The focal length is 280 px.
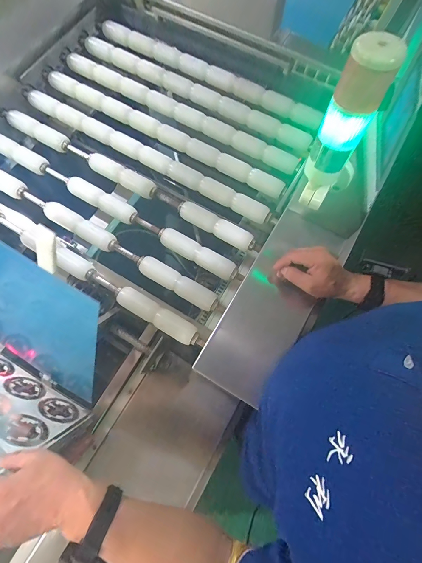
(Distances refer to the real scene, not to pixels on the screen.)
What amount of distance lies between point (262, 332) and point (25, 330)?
2.420 ft

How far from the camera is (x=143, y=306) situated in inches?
22.72

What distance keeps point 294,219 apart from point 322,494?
0.485 metres

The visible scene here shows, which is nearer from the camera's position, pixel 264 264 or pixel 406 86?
pixel 406 86

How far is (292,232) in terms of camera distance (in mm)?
630

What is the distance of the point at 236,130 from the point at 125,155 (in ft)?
0.943

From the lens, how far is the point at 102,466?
2.056 feet

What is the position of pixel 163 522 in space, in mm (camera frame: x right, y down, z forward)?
(-62, 312, 362)

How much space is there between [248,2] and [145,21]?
340 mm

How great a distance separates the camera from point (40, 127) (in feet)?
2.346

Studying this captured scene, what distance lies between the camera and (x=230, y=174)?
0.699 metres

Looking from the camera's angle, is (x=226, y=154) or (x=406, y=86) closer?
(x=406, y=86)

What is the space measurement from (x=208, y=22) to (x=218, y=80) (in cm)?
12.1

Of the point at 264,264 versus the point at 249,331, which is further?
the point at 249,331

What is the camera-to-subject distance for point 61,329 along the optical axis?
70.2 centimetres

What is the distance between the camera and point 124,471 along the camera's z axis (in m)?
0.640

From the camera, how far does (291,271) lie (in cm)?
49.1

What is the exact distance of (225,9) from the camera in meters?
0.695

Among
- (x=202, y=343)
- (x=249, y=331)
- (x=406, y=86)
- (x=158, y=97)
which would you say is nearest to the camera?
(x=406, y=86)

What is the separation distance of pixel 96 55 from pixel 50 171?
41.1 cm

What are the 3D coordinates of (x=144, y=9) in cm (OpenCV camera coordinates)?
(-20.6, -83.8, 86.0)

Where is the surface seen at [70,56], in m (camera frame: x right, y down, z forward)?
(-0.383, -0.615, 0.763)

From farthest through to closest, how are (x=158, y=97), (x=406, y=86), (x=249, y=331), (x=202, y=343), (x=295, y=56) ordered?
(x=249, y=331) → (x=158, y=97) → (x=295, y=56) → (x=202, y=343) → (x=406, y=86)
